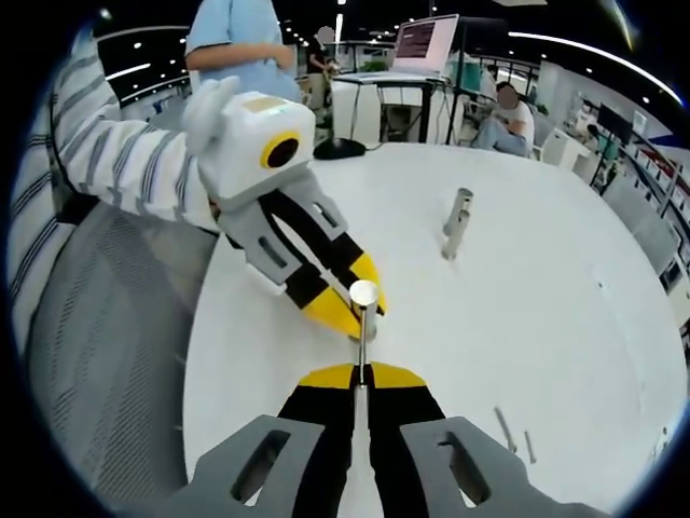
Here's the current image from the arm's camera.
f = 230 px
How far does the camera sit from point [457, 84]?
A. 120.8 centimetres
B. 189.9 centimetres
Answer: A
